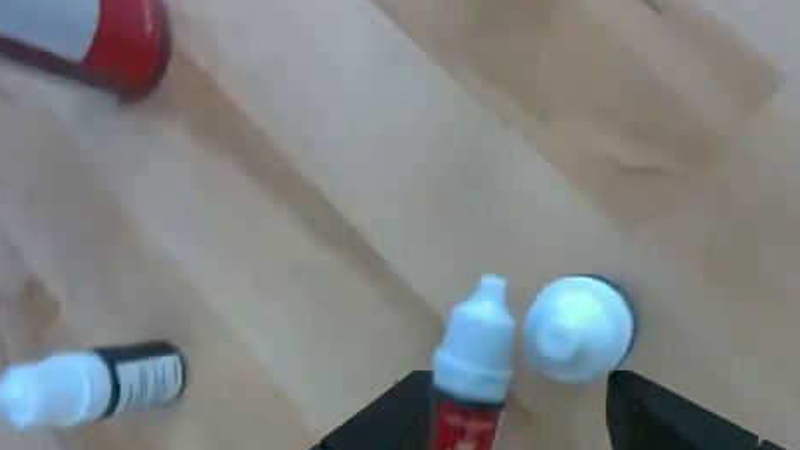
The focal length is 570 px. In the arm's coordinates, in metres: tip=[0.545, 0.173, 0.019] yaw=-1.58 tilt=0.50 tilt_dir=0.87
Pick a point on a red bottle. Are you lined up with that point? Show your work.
Red bottle: at (468, 421)
Where the gripper would land: (560, 384)
Error right in the image ≈ -0.014 m
Error up in the image ≈ -0.006 m
Image right, in the arm's axes = (cos(yaw), sin(yaw)) = (cos(-1.58), sin(-1.58)) = (-0.009, -1.000)
Image up, in the arm's axes = (-sin(yaw), cos(yaw)) = (1.000, -0.009)
Move = error right * image right + error up * image up = -0.014 * (-0.009, -1.000) + (-0.006) * (1.000, -0.009) = (-0.006, 0.014) m
Target = tip + move = (0.545, 0.173) + (-0.006, 0.014) = (0.539, 0.187) m
Distance to move = sqrt((-0.006)^2 + 0.014^2) = 0.015 m
Lined up (within 0.02 m)? 0.015 < 0.02, so yes
